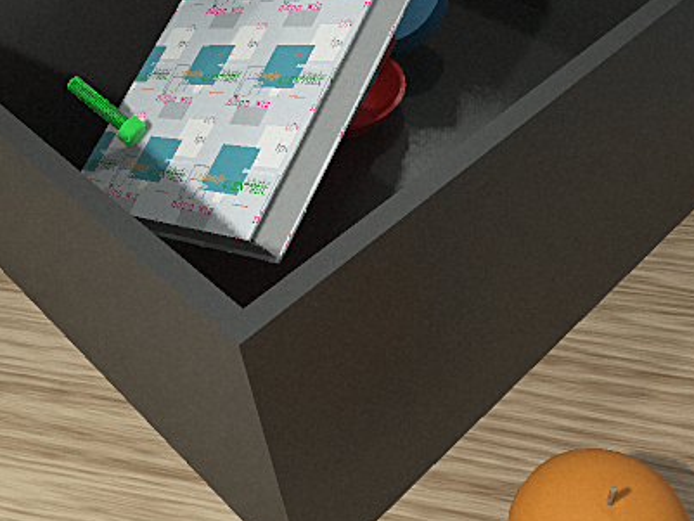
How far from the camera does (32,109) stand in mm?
497

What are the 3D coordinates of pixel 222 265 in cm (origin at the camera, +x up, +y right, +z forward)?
(-0.3, -6.8, 48.3)

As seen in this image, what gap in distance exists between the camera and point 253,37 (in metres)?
0.41

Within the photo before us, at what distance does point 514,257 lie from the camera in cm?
34.1

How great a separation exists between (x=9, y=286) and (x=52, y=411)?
9.2cm

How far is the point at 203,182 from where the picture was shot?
37.7 cm

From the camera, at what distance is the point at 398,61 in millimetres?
594

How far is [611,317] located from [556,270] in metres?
0.08

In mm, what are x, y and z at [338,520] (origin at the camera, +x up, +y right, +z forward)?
(-103, -3, 351)

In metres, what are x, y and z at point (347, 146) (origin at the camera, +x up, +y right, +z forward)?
(0.071, 0.000, 0.540)

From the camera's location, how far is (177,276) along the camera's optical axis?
25.6cm

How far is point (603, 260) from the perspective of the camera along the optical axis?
42.0 cm

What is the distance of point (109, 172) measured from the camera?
422 mm

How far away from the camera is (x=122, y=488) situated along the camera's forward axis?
40.2 cm
